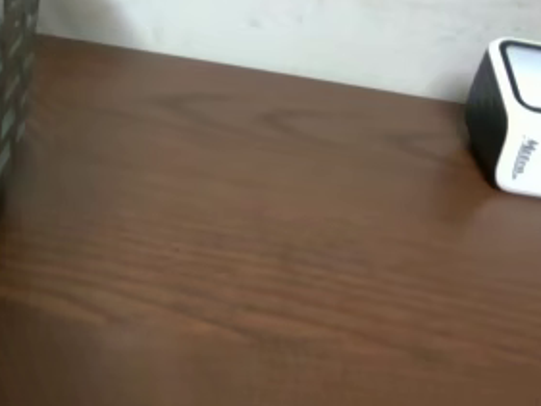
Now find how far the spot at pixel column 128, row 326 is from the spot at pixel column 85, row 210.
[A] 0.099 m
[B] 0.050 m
[A] 0.099 m

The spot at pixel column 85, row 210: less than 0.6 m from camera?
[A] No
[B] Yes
[B] Yes

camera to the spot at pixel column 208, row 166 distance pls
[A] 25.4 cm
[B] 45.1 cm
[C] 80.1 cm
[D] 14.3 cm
[B] 45.1 cm

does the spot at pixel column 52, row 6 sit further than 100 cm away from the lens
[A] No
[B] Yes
[A] No

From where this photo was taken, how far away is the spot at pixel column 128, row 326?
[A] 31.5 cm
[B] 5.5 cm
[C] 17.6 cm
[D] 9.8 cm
[A] 31.5 cm

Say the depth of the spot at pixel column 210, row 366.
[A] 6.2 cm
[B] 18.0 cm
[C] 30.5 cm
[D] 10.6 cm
[C] 30.5 cm

